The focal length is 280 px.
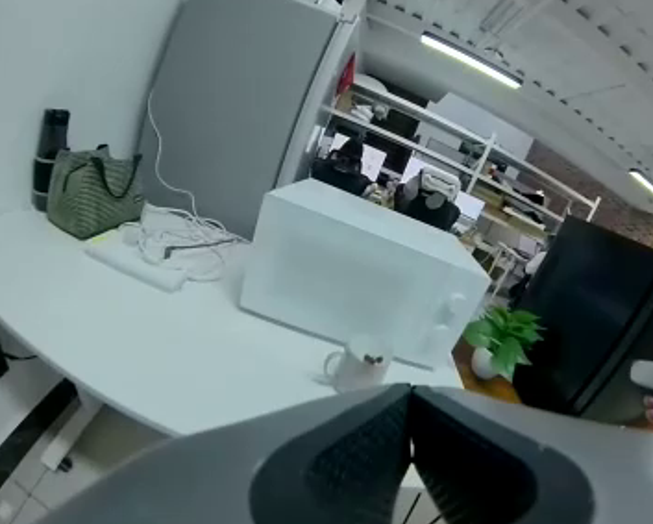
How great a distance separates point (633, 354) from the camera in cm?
31.7

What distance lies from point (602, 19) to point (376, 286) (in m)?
2.760

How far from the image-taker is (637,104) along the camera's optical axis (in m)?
1.495

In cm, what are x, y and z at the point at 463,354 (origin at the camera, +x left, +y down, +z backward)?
(-37.4, 27.0, -70.4)

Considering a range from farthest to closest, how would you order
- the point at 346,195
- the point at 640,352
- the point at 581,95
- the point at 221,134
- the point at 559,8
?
the point at 581,95, the point at 559,8, the point at 221,134, the point at 346,195, the point at 640,352

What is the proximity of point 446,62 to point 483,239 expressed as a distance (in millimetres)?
2600

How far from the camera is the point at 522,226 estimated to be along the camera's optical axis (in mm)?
3011

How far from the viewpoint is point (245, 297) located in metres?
0.576

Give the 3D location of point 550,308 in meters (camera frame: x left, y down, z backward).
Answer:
(-0.562, 0.129, -0.561)

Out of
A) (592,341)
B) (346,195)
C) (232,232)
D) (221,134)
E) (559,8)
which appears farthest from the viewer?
(559,8)

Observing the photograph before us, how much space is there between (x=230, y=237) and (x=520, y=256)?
343.5 cm

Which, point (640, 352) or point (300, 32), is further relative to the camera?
point (300, 32)

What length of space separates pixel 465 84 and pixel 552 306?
3.986 metres

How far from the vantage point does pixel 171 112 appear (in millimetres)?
845

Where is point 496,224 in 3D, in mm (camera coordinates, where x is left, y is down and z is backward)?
(-2195, -487, -3167)

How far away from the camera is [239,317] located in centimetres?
57.7

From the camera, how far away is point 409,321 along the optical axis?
53.1cm

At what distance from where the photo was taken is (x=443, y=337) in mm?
526

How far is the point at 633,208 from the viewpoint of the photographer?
3259mm

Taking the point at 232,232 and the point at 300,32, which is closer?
the point at 300,32

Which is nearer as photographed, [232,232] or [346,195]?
[346,195]

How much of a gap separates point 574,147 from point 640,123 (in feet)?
4.449

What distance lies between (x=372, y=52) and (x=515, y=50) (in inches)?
77.12
